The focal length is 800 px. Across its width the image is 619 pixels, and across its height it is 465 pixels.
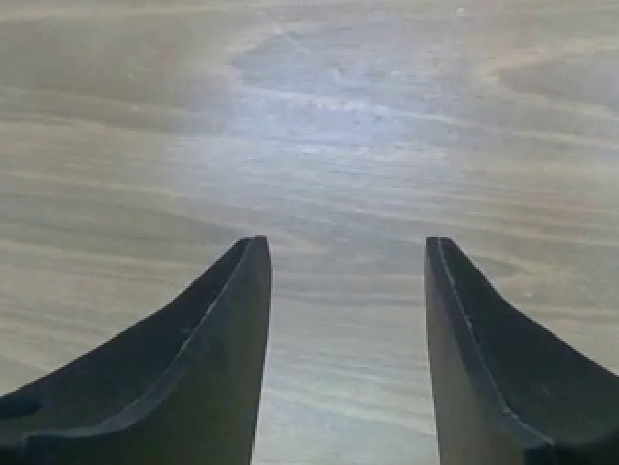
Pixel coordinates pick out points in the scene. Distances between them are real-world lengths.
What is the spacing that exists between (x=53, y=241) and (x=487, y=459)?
0.314 metres

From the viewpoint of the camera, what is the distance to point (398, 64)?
1.001 feet

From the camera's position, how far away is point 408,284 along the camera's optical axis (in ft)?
1.030

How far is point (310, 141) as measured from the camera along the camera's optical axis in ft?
1.049

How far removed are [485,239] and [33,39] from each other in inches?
8.43

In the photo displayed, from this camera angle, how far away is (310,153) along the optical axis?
32.0cm

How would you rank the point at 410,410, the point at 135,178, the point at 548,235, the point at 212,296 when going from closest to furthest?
1. the point at 212,296
2. the point at 548,235
3. the point at 410,410
4. the point at 135,178

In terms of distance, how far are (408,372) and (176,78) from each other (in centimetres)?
15.3

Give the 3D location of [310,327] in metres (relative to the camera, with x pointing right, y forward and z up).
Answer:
(0.001, 0.329, -0.037)

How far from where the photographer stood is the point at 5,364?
0.377 m

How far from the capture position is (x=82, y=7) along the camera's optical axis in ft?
1.133

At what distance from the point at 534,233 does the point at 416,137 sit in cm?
5.8

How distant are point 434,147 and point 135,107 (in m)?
0.129

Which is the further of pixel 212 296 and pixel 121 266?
pixel 121 266

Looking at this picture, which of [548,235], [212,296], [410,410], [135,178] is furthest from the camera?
[135,178]

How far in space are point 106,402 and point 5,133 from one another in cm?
31.3

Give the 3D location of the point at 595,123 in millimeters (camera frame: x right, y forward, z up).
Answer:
(105, 285, 40)

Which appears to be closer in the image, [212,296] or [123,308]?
[212,296]

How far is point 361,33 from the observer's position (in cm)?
30.8

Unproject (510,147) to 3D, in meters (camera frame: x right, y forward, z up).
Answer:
(0.076, 0.295, 0.032)

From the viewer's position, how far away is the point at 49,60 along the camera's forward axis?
0.353 meters

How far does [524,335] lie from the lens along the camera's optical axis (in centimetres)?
9.6
